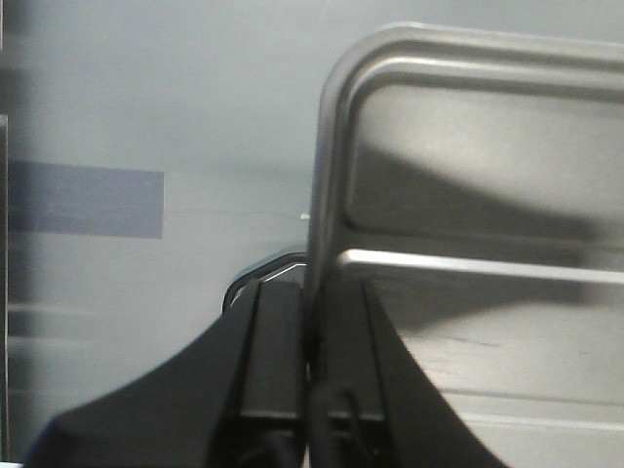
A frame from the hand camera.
[INFO] which nearer the point at (108, 448) or the point at (511, 292): the point at (108, 448)
[INFO] the point at (514, 51) distance from lens: 12.4 cm
[INFO] depth at the point at (577, 89): 12.8 cm
[INFO] the point at (131, 425) camera distance: 6.5 cm
[INFO] distance from camera to the point at (446, 35): 12.2 cm
